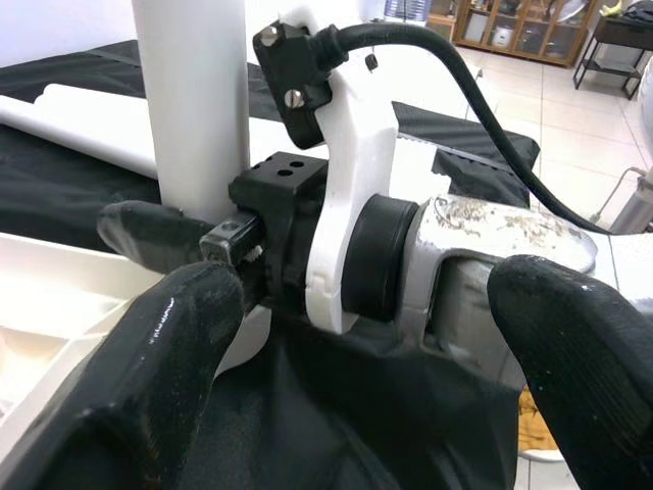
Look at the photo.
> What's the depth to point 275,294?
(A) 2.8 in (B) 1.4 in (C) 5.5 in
C
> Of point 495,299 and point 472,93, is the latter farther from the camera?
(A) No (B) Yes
B
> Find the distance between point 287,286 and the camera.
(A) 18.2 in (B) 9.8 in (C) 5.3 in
C
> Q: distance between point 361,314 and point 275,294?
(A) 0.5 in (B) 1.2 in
B
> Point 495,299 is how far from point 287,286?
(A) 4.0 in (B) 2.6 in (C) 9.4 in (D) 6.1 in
B
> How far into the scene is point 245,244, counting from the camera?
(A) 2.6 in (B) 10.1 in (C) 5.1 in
C
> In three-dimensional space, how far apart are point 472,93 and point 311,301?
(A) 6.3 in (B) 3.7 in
B
